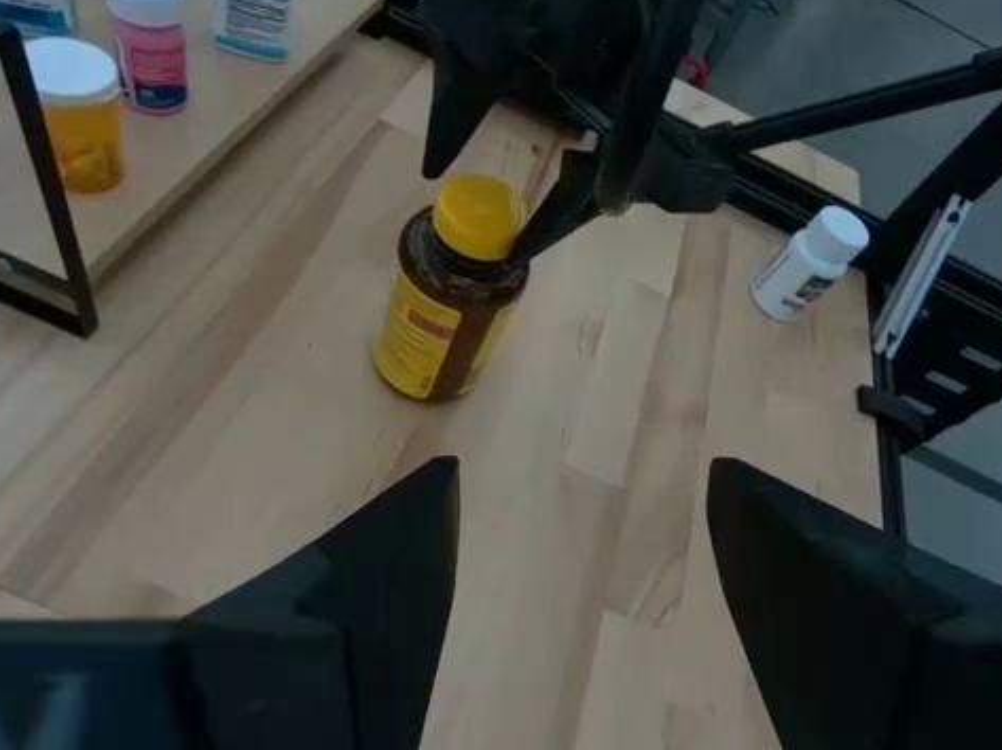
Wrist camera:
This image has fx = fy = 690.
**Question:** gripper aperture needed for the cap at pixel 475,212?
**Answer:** Around 4.3 cm across.

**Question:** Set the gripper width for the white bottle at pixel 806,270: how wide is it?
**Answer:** It measures about 4.7 cm.

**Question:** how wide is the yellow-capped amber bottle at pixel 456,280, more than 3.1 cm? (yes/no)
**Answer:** yes

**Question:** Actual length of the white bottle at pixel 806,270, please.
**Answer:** 10.2 cm.

